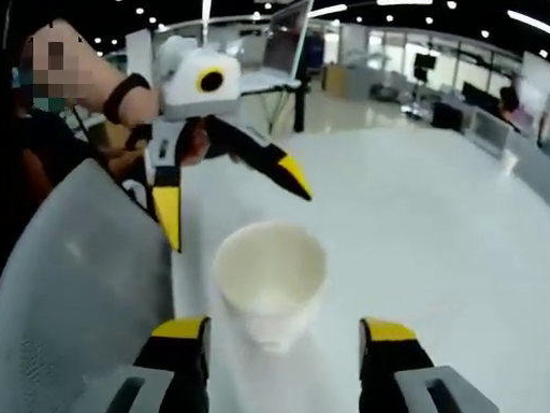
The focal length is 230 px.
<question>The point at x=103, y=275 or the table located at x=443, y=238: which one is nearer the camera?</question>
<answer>The point at x=103, y=275.</answer>
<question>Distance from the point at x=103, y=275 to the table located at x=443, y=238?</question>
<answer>465 millimeters.</answer>
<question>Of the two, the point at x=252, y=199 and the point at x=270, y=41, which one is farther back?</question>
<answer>The point at x=270, y=41.</answer>
